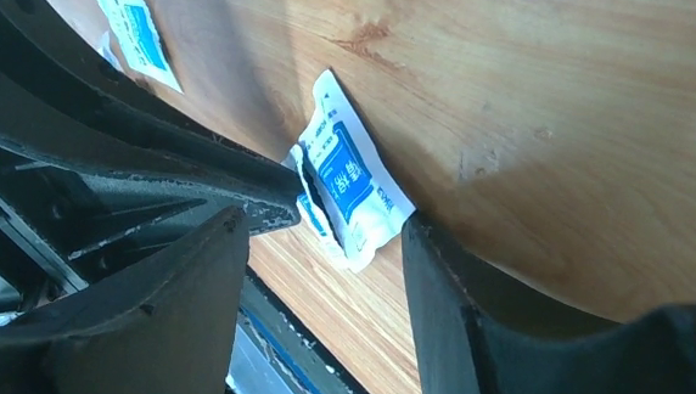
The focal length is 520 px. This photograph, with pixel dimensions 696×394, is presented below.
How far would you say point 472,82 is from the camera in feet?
0.343

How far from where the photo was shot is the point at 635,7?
2.82 inches

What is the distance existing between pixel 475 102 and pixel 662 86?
0.126ft

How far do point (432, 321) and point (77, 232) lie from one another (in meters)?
0.137

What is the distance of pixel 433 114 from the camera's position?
12.0 centimetres

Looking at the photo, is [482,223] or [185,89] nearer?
[482,223]

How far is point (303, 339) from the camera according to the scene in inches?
13.46

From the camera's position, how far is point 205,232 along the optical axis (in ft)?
0.395

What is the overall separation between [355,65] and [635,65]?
0.073m

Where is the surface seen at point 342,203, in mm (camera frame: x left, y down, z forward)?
(2, 2, 164)

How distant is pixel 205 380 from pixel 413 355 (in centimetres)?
11.8

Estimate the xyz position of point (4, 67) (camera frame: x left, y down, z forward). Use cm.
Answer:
(10.6, -4.0, 15.7)

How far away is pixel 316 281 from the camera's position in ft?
0.837

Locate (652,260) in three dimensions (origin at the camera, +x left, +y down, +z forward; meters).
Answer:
(-0.054, 0.011, 0.092)

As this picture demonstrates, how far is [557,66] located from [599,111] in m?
0.010

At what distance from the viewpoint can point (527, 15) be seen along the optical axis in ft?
0.282

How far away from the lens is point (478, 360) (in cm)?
6.2

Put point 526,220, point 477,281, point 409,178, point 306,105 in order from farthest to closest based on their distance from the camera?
point 306,105 → point 409,178 → point 526,220 → point 477,281

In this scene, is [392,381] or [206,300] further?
[392,381]

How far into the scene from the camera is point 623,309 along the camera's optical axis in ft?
0.341

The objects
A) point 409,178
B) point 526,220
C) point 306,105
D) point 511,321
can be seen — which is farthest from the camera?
point 306,105

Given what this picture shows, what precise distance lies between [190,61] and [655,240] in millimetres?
213

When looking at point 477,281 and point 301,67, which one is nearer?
point 477,281
